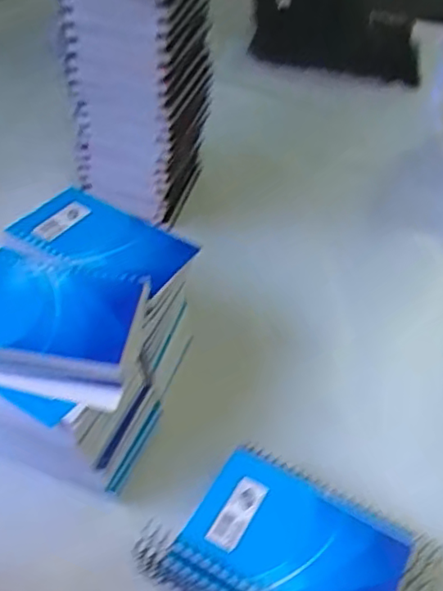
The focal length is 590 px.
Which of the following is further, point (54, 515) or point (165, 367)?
point (165, 367)

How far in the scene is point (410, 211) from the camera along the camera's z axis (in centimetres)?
73.1

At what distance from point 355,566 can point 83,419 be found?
192 mm

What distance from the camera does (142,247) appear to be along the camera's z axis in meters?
0.469

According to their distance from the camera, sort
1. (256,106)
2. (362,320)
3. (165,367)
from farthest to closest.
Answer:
(256,106) → (362,320) → (165,367)

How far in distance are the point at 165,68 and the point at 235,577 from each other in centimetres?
41.7

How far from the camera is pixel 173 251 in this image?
18.40 inches

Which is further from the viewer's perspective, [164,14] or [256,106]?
[256,106]

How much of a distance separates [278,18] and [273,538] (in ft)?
2.968

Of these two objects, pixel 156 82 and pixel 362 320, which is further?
pixel 362 320

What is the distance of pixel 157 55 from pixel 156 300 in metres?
0.224

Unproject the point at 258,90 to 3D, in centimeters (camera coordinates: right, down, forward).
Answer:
(5.7, -31.0, 95.6)

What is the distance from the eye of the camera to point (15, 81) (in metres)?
0.845

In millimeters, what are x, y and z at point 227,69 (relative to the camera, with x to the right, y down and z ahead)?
(8, -319, 897)

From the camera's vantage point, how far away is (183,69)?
1.858ft

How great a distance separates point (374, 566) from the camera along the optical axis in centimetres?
34.7

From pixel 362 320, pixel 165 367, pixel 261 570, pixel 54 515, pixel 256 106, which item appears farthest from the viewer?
pixel 256 106

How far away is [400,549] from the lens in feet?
1.177

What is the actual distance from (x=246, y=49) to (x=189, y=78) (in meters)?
0.423

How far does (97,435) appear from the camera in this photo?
0.376 meters

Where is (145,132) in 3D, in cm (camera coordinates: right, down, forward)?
(-7.1, -14.9, 57.5)

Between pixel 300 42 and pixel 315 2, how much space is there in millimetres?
80

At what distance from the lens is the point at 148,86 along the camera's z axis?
550 millimetres
